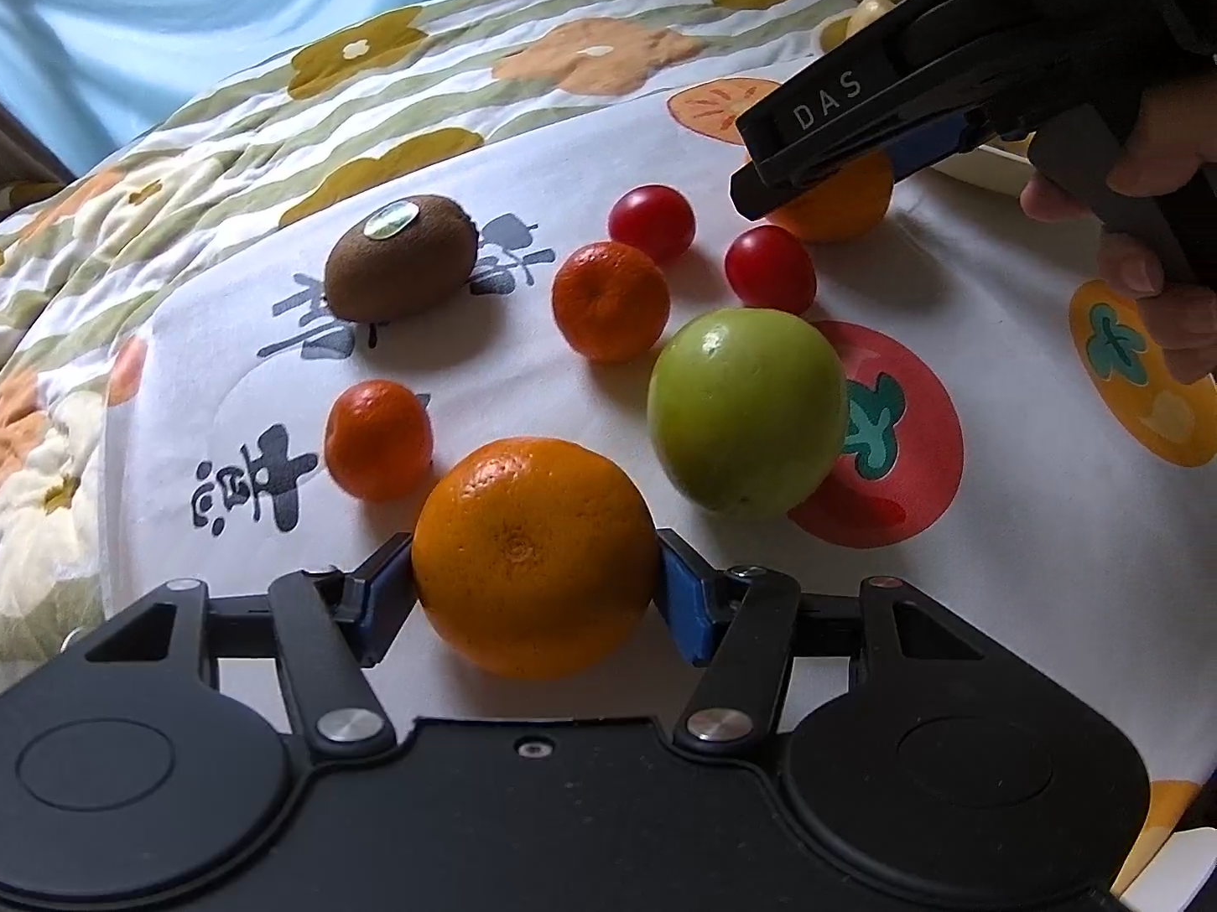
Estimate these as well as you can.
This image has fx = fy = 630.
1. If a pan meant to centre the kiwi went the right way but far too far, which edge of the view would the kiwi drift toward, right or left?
right
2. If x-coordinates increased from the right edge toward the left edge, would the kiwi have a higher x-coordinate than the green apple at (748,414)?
yes
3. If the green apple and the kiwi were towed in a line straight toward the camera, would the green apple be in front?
yes
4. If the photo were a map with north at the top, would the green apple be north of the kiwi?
no
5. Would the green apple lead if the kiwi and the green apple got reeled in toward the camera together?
yes
